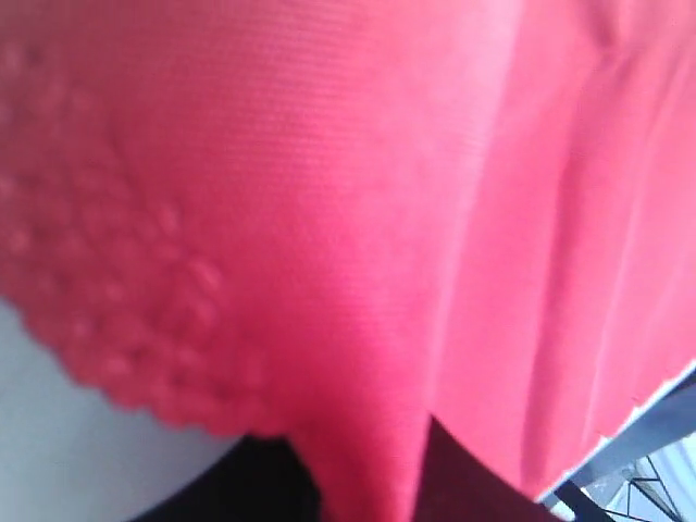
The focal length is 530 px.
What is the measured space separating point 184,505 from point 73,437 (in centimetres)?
7.2

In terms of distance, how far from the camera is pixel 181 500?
6.1 centimetres

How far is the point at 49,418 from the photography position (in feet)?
0.369

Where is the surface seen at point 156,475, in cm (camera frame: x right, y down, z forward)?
(-4.7, 5.9, 13.4)

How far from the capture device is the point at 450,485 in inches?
2.61

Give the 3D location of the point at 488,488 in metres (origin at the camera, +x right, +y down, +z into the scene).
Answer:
(0.017, 0.031, 0.066)

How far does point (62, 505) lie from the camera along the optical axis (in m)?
0.122

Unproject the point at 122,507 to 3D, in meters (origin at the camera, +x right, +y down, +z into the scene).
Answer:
(-0.054, 0.066, 0.131)

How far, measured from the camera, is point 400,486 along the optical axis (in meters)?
0.066

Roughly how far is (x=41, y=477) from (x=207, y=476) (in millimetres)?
73

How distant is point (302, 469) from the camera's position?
69mm

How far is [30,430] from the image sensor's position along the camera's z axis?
11.1 cm

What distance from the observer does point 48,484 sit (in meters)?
0.119

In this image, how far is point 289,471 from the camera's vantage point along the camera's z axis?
2.70 inches
